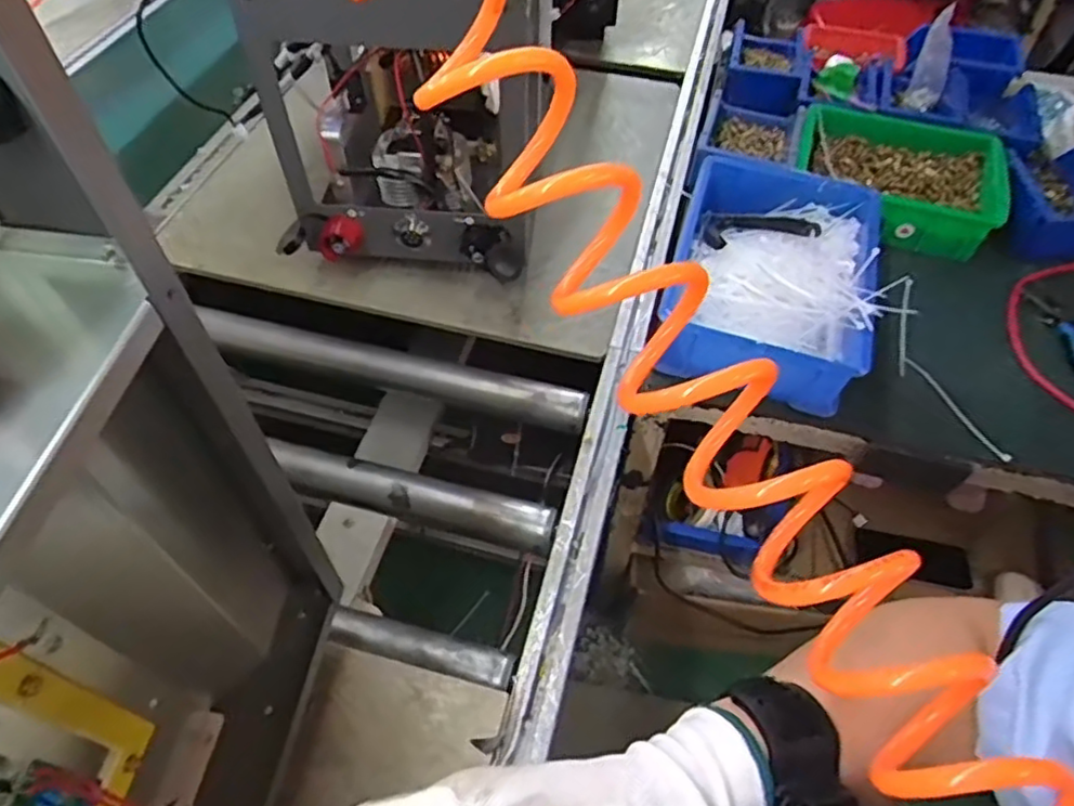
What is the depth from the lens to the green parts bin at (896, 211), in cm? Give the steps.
Edge pixels: (797, 164), (1011, 204)
Actual size parallel to the image plane ≈ 26.5 cm
Size in pixels = √((1011 - 797)² + (204 - 164)²) = 218 px
Focal length ≈ 700 px
Distance from the camera = focal length × actual size / size in pixels = 700 × 26.5 / 218 = 85.1 cm
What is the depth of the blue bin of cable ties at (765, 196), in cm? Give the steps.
Edge pixels: (831, 179), (773, 400)
Actual size parallel to the image plane ≈ 25.3 cm
Size in pixels = √((831 - 773)² + (400 - 179)²) = 228 px
Distance from the camera = focal length × actual size / size in pixels = 700 × 25.3 / 228 = 77.7 cm
